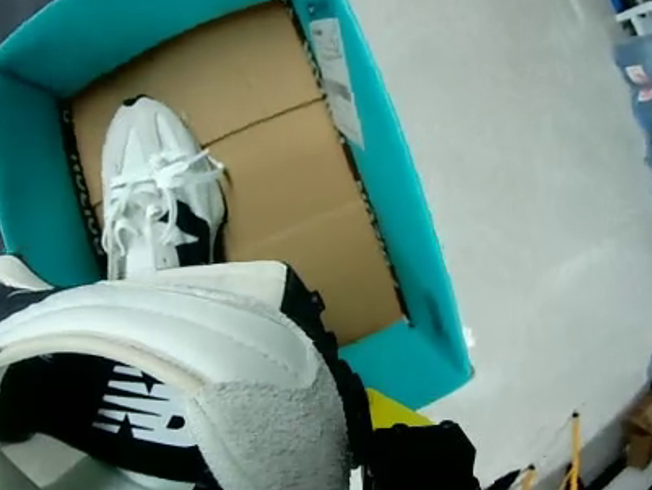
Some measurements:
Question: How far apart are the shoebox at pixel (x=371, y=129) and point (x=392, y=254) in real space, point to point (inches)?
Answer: 4.9 in

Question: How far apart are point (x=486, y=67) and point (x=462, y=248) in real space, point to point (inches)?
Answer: 29.4 in

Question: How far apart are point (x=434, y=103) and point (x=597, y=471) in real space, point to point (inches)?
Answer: 109.4 in

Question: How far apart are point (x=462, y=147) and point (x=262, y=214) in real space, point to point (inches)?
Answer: 41.4 in

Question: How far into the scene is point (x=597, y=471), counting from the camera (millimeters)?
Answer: 1548 mm

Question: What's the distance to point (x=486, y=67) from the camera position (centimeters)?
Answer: 114.6 cm

